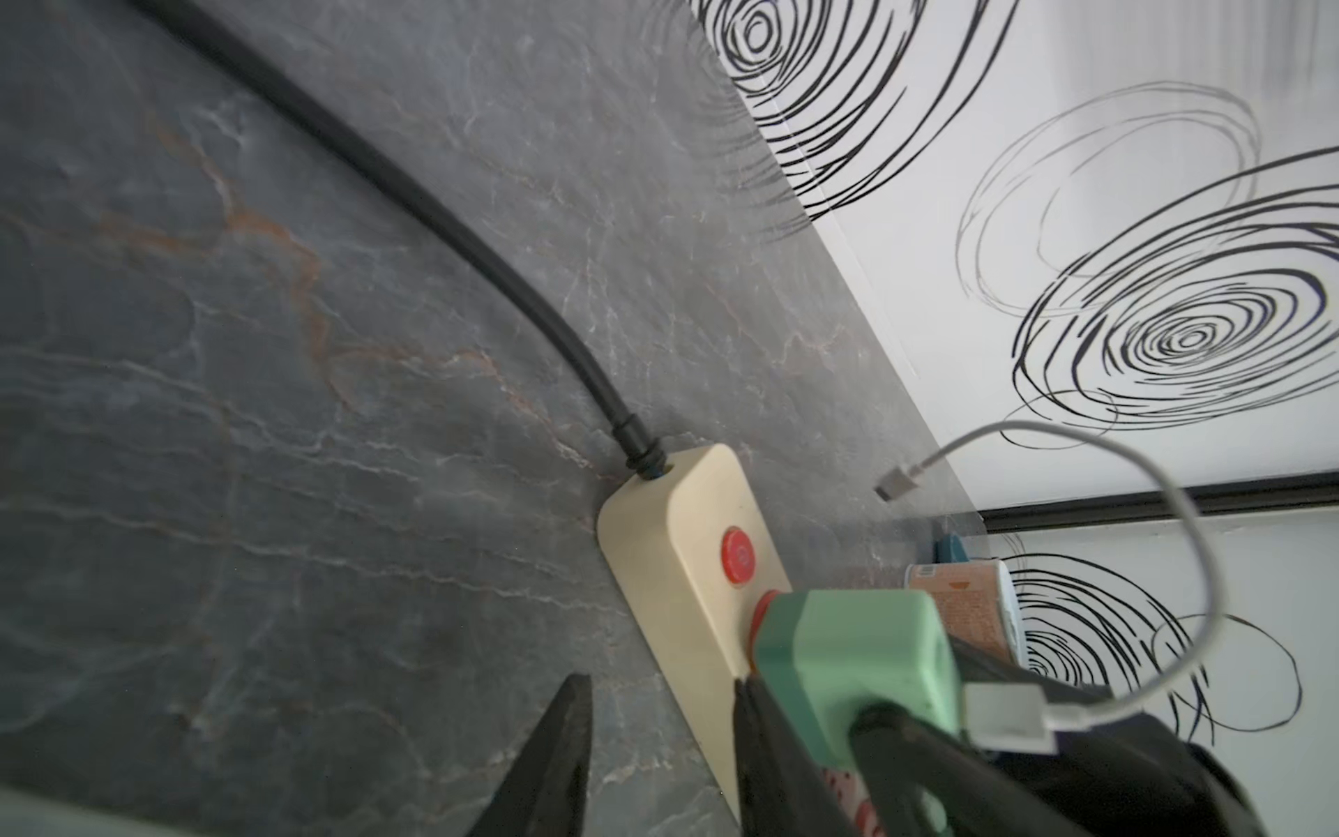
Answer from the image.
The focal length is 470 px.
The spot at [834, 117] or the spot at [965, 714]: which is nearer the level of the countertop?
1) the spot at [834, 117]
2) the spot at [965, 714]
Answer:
1
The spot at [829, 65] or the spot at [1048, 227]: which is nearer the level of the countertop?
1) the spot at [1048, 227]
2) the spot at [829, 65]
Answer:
2
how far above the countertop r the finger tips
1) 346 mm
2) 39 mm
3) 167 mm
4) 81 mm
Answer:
2
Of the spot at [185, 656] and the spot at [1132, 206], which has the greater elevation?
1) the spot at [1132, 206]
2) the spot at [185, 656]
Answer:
1
